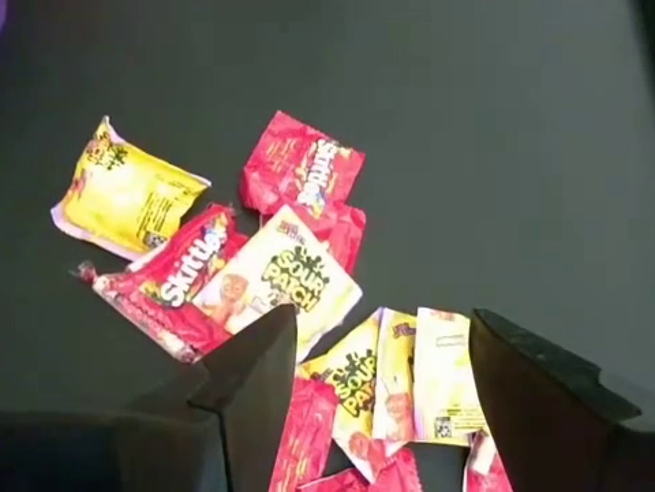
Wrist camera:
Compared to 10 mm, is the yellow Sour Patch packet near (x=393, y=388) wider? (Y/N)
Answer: Y
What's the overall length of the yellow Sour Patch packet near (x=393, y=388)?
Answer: about 81 mm
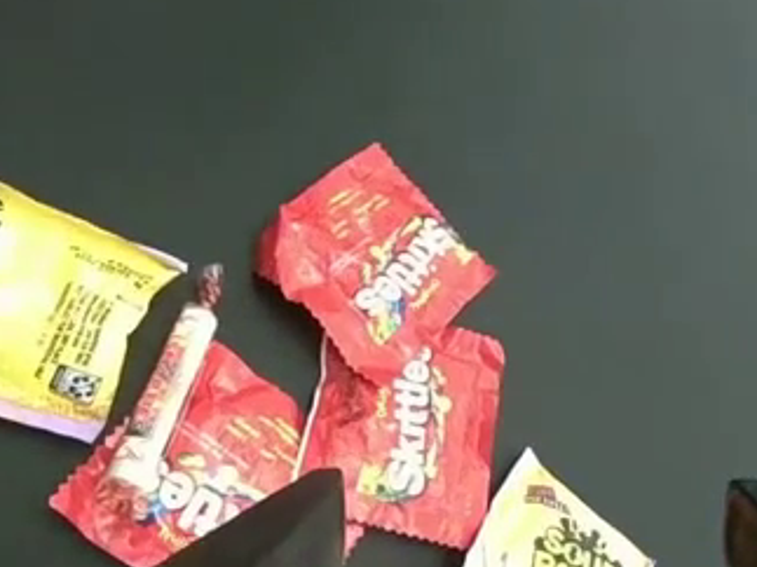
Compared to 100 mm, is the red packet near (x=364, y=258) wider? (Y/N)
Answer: N
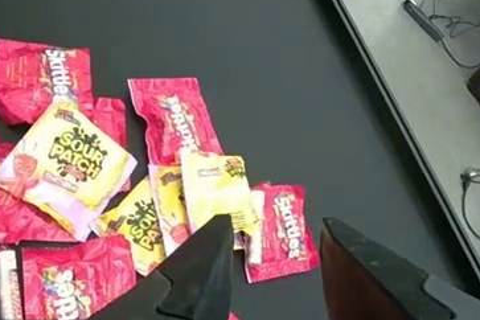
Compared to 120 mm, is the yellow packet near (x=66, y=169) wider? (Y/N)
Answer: N
